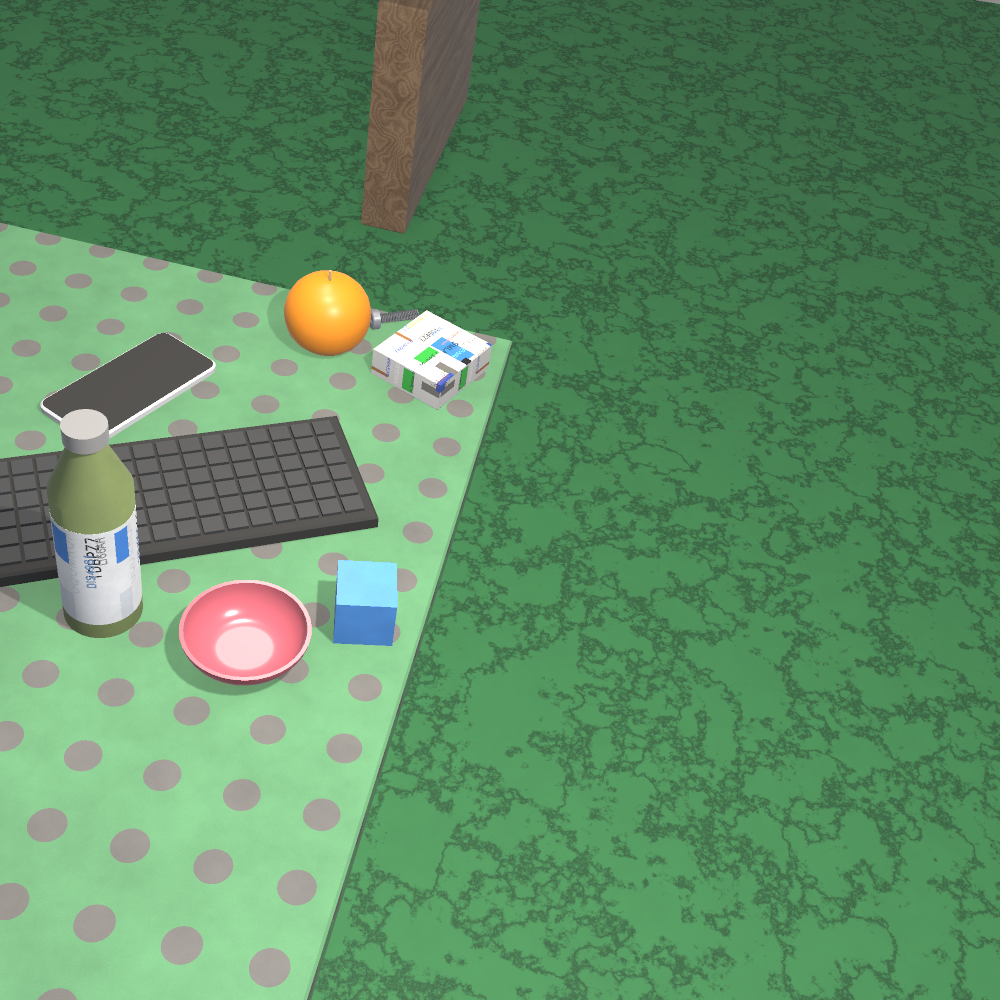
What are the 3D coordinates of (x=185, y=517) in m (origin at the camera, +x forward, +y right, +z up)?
(1.033, -0.248, -0.014)

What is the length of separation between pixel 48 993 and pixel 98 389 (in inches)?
21.32

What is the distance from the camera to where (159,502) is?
1.04 m

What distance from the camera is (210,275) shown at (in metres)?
1.29

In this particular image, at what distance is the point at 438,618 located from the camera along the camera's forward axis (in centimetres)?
202.8

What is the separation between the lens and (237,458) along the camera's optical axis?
1.09 metres

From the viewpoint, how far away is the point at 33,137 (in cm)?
284.7

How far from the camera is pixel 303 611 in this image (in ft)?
3.18

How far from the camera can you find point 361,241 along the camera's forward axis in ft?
8.98

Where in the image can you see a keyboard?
[201, 494]

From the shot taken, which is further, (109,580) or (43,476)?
(43,476)

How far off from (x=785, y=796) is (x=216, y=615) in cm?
114.8

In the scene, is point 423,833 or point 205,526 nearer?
point 205,526

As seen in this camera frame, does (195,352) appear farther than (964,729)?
No

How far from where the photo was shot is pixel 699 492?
2.32 metres

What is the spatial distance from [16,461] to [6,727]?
0.818ft

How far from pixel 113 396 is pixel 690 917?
104.6 centimetres

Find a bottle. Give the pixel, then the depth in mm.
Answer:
[94, 530], 881 mm

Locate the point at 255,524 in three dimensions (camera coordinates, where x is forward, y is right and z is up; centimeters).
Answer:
(103.8, -19.4, -1.9)
